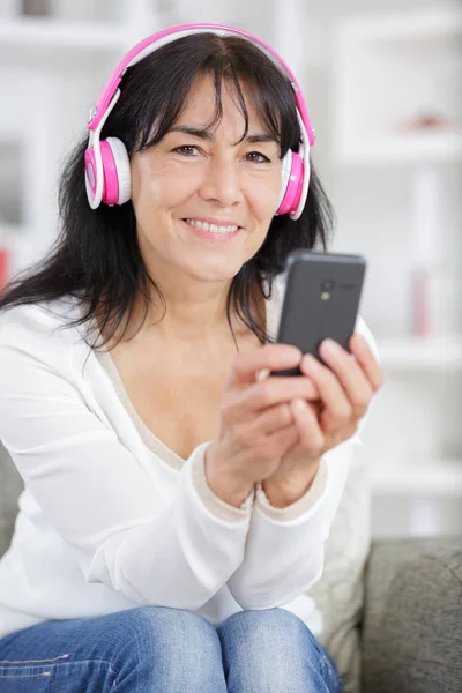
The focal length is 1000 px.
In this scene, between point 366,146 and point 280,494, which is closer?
point 280,494

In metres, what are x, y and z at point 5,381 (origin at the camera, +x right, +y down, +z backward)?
(-0.27, 0.04, -1.22)

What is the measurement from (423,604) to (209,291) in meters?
0.51

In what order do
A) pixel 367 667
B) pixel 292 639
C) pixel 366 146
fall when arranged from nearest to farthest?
pixel 292 639 → pixel 367 667 → pixel 366 146

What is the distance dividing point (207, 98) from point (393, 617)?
76 centimetres

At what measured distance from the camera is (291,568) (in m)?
1.10

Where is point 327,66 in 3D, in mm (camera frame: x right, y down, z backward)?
(273, -793, -2836)

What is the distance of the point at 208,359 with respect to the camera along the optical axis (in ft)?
4.50

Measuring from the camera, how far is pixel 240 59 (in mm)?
1224

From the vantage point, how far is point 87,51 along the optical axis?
2.58m

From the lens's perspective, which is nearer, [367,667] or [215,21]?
[367,667]

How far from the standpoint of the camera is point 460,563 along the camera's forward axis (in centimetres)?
136

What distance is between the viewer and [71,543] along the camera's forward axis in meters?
1.17

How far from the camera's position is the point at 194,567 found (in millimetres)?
1042

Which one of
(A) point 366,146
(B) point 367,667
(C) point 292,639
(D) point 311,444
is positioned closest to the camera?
(D) point 311,444

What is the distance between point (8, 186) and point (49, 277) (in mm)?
1445

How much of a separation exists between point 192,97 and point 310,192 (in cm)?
28

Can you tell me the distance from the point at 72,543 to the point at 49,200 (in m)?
1.70

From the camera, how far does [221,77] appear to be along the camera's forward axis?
47.4 inches

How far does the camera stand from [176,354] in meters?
1.36

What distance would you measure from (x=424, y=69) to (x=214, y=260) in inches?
71.2

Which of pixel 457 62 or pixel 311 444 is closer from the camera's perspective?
pixel 311 444

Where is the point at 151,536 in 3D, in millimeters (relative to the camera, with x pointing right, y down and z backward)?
(-84, 201, -1061)
